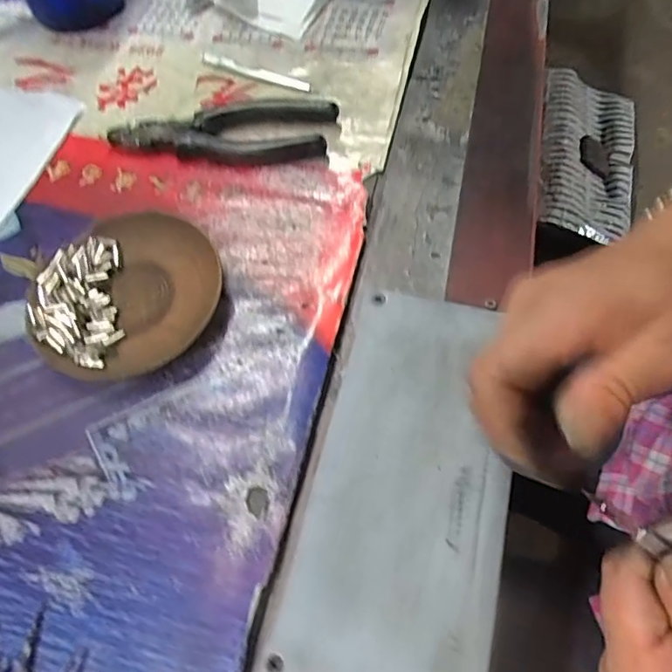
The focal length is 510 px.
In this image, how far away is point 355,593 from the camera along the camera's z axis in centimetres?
23.3

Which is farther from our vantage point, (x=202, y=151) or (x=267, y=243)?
(x=202, y=151)

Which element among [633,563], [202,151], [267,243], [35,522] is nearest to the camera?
[633,563]

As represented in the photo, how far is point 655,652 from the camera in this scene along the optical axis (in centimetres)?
17.3

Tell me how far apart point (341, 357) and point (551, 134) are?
3.187 feet

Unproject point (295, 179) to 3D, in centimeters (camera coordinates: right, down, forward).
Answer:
(-2.9, -11.0, 36.2)

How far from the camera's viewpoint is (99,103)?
41.2 cm

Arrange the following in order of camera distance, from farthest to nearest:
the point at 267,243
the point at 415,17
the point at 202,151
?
1. the point at 415,17
2. the point at 202,151
3. the point at 267,243

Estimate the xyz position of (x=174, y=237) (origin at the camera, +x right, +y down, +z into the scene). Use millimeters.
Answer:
(-103, -63, 329)

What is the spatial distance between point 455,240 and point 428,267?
27 millimetres

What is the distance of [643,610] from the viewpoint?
0.179 metres

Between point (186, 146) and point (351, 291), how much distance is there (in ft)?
0.549

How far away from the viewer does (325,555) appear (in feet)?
0.794

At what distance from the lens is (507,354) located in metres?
0.187

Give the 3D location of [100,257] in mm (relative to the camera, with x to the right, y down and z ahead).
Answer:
(-149, -49, 326)

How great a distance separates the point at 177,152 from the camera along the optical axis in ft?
1.222

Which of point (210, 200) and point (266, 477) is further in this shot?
point (210, 200)

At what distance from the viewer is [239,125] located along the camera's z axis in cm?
37.9

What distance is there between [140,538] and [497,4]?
1.611 ft

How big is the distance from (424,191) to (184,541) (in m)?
0.260

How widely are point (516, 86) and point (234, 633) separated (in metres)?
0.421

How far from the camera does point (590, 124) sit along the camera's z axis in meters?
1.100

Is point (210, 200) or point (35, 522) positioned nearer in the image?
point (35, 522)
